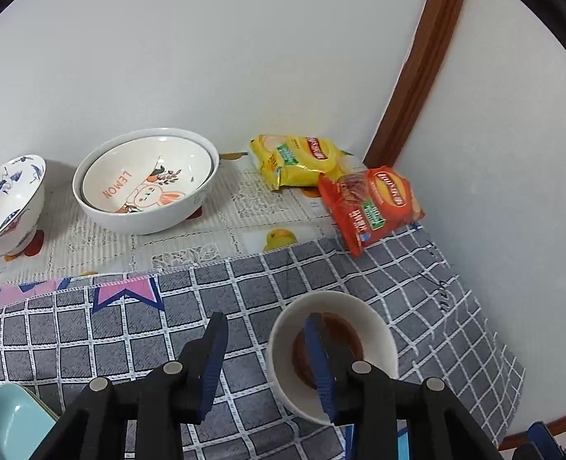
[request] Work out whether the point at [413, 128] or the point at [159, 326] is the more distant one.
[a] the point at [413, 128]
[b] the point at [159, 326]
[reply] a
[request] At what distance from the camera does the point at [246, 430] appear?
[a] 257 mm
[b] 171 mm
[c] 387 mm
[reply] b
[request] I'm wondering how far the point at [472, 274] is from the point at [237, 159].
[a] 1136 mm
[b] 558 mm
[reply] b
[request] Which object, the point at [472, 274] or the point at [400, 143], has more distance to the camera?
[a] the point at [400, 143]
[b] the point at [472, 274]
[reply] a
